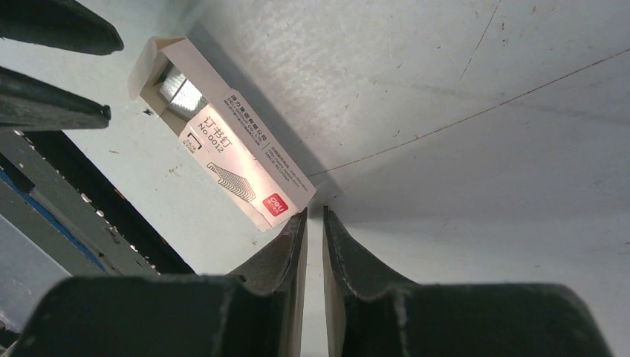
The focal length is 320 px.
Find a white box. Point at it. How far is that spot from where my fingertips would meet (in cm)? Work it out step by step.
Where the fingertips would meet: at (314, 215), depth ≈ 14.9 cm
White box: at (232, 145), depth ≈ 12.0 cm
Ahead = object depth - fingertip depth = 12.0 - 14.9 = -2.9 cm
Right of the fingertips ≈ -3.0 cm
Down from the fingertips ≈ -2.9 cm
Distance = sqrt(ahead^2 + right^2 + down^2) = sqrt((-2.9)^2 + (-3.0)^2 + (-2.9)^2) = 5.1 cm
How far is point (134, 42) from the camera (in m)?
0.13
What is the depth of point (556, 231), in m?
0.12
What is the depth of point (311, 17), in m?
0.10
